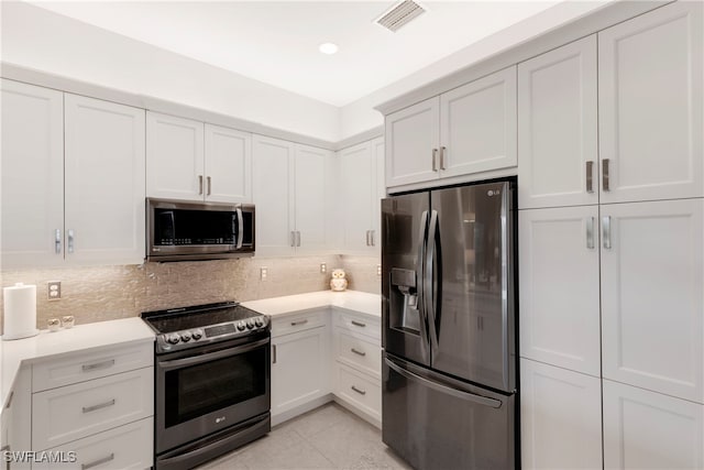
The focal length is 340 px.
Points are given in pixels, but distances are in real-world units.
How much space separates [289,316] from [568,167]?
2157 millimetres

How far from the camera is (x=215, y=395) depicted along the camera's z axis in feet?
7.70

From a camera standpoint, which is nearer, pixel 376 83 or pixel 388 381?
pixel 388 381

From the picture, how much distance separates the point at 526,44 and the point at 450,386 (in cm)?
186

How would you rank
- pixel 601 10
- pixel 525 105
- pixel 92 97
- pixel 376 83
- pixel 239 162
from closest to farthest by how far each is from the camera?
pixel 601 10
pixel 525 105
pixel 92 97
pixel 239 162
pixel 376 83

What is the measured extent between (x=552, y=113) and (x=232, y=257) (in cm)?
229

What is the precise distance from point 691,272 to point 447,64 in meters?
2.34

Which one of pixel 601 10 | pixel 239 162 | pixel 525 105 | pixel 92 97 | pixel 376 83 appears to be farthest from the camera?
pixel 376 83

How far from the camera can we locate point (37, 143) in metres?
2.01

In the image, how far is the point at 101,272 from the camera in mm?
2465

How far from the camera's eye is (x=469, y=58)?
2771mm

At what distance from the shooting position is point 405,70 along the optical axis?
10.3 ft

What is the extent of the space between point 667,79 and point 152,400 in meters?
3.04

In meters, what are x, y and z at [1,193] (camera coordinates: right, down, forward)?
(-1.96, -0.23, 1.92)

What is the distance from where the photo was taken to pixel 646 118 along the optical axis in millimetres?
1382

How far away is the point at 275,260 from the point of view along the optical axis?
3.43 meters

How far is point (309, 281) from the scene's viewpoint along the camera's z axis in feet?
12.1

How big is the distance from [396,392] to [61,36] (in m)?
3.31

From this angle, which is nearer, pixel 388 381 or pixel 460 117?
pixel 460 117

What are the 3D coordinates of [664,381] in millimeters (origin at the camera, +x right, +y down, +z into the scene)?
(1232, 576, 1346)

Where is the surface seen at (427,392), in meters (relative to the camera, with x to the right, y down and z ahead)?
(0.46, 0.95, 2.07)

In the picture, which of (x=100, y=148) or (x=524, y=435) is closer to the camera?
(x=524, y=435)

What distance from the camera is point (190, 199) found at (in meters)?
2.56
